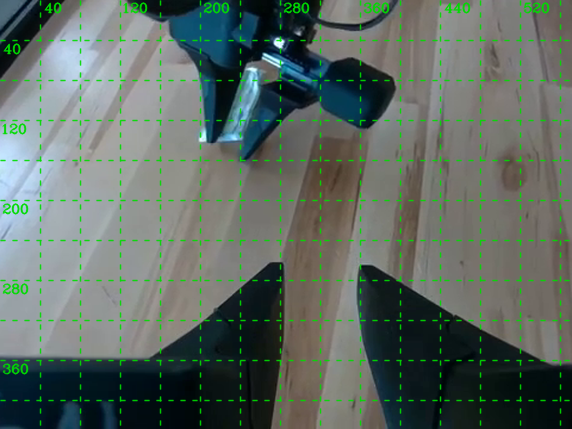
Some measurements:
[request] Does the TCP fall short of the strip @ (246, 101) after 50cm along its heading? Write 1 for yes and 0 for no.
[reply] 0
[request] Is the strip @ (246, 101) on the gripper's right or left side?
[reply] left
